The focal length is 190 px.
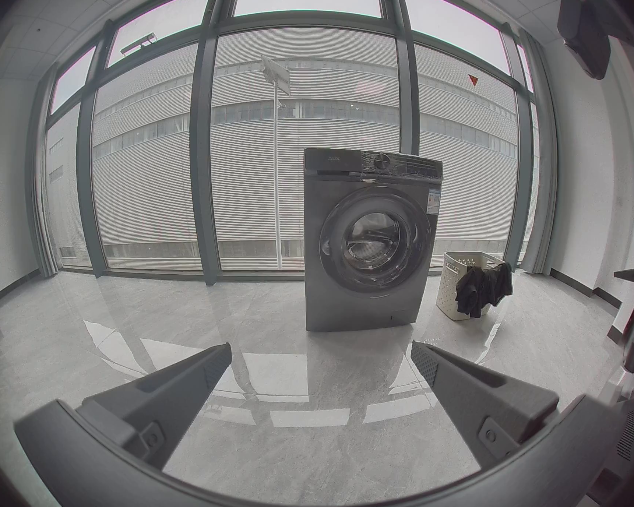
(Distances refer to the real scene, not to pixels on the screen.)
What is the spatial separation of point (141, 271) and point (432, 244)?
226.8 centimetres

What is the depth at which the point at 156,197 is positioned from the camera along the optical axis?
1241mm

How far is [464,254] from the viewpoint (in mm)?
1047

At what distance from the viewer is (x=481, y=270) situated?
792 mm

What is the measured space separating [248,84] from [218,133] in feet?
1.37

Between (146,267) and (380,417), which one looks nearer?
(380,417)

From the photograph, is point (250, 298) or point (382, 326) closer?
point (382, 326)

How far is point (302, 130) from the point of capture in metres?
1.17

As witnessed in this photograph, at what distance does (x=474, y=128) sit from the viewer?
116.2 cm

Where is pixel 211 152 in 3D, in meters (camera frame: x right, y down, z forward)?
(-0.770, -0.733, 1.174)

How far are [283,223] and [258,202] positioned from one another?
0.24m

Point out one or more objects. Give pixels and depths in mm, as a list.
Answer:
- washing machine [369,240]: 845 mm
- basket [461,270]: 862 mm

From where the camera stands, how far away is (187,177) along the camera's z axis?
3.997ft

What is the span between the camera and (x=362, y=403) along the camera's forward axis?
0.56 meters

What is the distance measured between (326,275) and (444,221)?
129.6 centimetres

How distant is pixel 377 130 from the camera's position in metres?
1.19

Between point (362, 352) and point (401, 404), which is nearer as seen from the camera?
point (401, 404)

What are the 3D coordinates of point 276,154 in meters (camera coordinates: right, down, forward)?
(-0.283, -0.687, 1.215)
